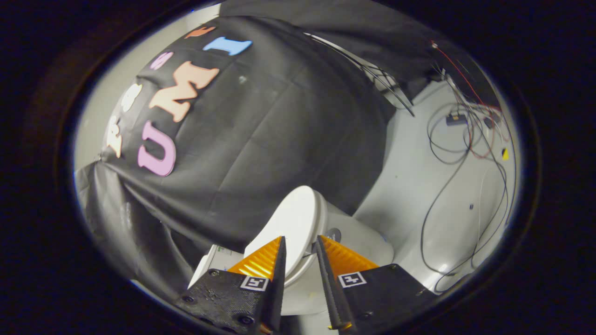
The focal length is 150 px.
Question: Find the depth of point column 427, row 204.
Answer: Approx. 409 millimeters.

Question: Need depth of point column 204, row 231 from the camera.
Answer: Approx. 597 millimeters.

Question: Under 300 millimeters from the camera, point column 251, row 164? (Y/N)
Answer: N.

